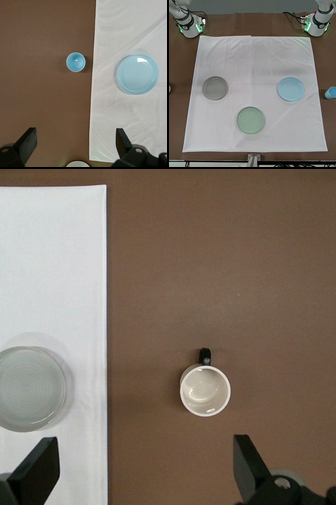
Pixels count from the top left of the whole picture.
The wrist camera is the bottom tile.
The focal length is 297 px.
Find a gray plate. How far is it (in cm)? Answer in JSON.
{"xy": [23, 387], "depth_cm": 63.4}
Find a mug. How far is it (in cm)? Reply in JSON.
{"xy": [205, 389], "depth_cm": 63.4}
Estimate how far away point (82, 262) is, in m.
0.634
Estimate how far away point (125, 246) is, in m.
0.632
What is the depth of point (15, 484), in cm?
11.2
